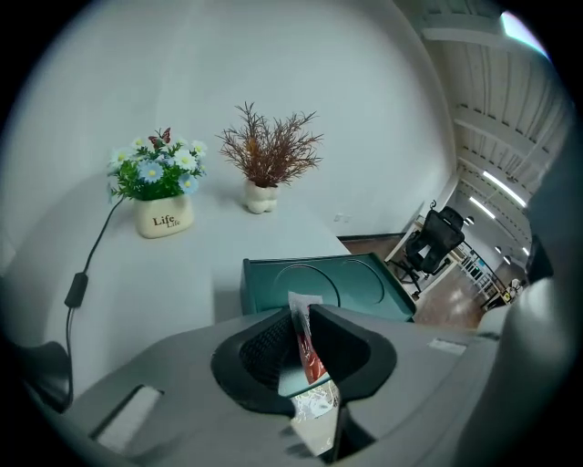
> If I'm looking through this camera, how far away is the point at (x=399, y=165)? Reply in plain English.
From the viewpoint of this photo, the point at (x=399, y=165) is 129.5 cm away.
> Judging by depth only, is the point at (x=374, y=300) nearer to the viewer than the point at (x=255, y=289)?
no
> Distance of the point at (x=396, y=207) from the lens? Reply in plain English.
In this image, the depth of the point at (x=396, y=207) is roughly 185.7 cm.
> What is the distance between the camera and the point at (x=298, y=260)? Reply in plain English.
The camera's distance to the point at (x=298, y=260) comes out to 18.2 cm.
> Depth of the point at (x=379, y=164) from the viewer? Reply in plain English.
The photo places the point at (x=379, y=164) at a depth of 118.8 cm.
